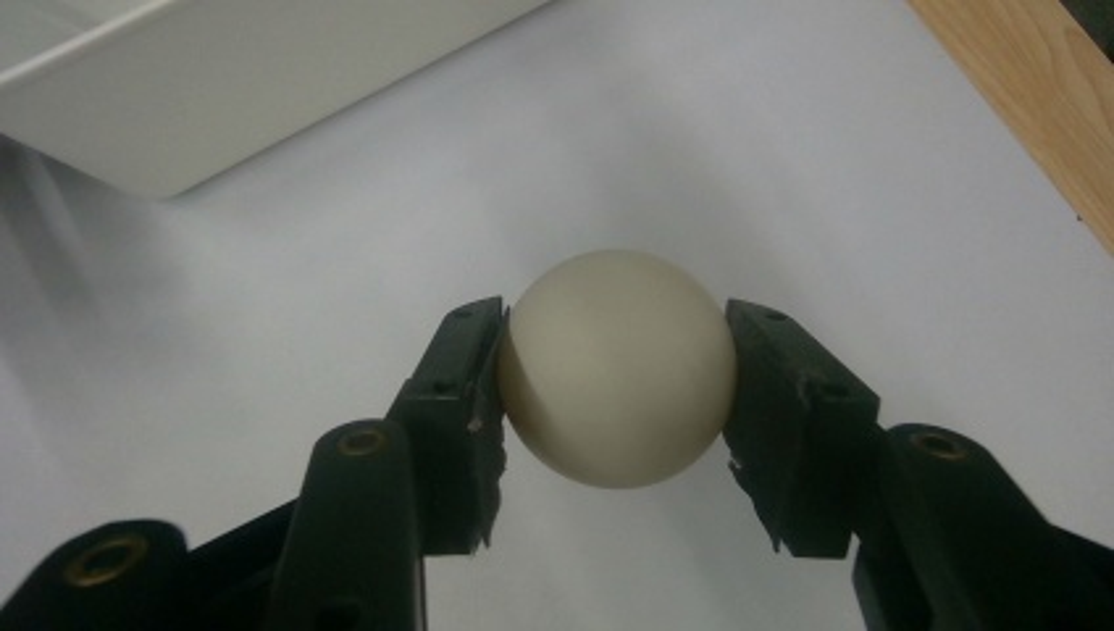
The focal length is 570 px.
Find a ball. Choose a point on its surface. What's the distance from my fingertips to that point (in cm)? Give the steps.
Where the fingertips would meet: at (601, 348), depth: about 11.2 cm
Ball: at (616, 348), depth: about 8.9 cm
Ahead = object depth - fingertip depth = 8.9 - 11.2 = -2.3 cm
Right of the fingertips: about 0.1 cm
Down from the fingertips: about -0.1 cm
Distance = sqrt(ahead^2 + right^2 + down^2) = sqrt((-2.3)^2 + 0.1^2 + (-0.1)^2) = 2.3 cm
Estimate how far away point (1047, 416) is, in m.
0.26
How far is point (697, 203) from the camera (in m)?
0.26
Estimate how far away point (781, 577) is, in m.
0.24
